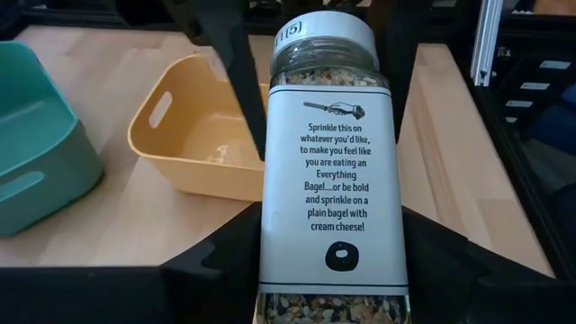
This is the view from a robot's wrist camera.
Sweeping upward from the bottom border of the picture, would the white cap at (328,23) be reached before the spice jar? no
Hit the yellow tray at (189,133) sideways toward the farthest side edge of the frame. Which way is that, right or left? right
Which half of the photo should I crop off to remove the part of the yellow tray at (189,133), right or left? left
